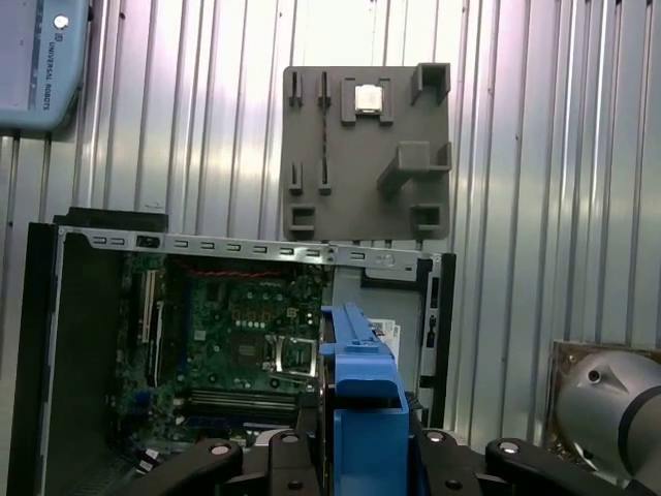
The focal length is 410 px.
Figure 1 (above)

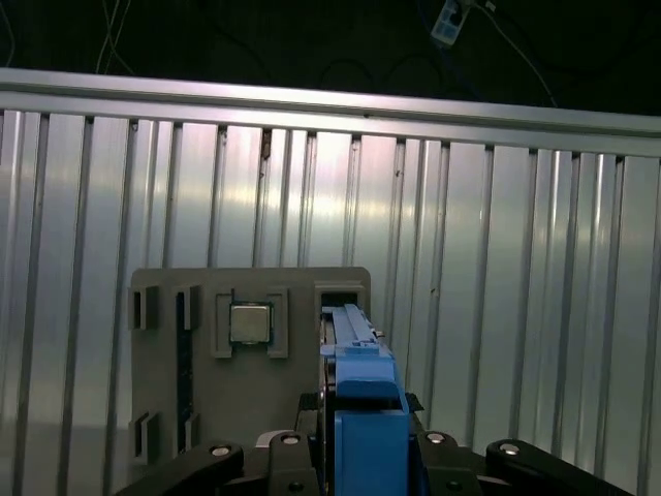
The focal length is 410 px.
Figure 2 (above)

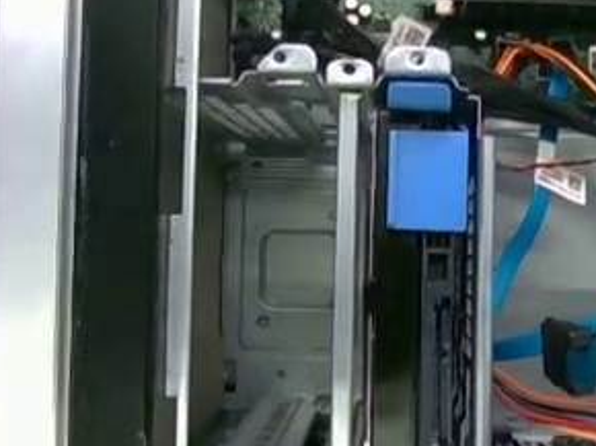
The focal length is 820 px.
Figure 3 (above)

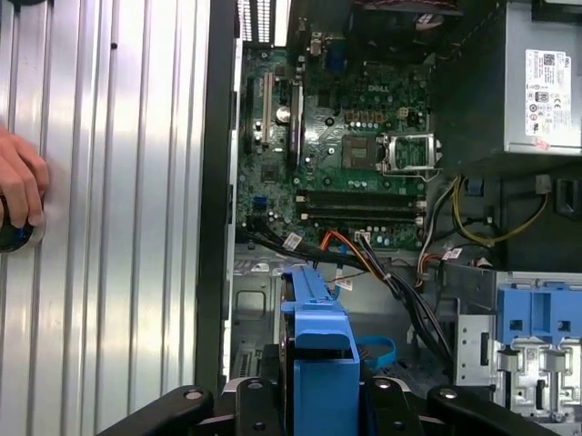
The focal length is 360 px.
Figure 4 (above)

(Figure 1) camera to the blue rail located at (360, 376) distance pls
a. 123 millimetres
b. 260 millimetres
a
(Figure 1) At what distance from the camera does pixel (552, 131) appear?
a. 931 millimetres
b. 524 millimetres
b
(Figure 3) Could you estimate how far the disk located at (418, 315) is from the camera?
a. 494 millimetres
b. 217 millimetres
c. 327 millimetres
b
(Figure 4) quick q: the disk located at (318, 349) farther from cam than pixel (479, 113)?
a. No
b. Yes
a
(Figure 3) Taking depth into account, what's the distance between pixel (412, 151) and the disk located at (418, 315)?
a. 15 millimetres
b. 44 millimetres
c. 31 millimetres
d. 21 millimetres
b
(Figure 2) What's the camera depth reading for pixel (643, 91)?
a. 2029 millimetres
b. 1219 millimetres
b
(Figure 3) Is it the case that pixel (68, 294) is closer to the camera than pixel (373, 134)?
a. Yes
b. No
b
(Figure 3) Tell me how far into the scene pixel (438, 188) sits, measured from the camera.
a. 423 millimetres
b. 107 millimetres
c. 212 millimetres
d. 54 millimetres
c
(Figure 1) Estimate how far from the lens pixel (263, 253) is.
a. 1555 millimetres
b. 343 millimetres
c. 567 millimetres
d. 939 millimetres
b
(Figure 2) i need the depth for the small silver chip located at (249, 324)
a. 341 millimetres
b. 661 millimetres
a
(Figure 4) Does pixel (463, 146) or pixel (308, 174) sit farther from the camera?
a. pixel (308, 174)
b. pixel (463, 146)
a
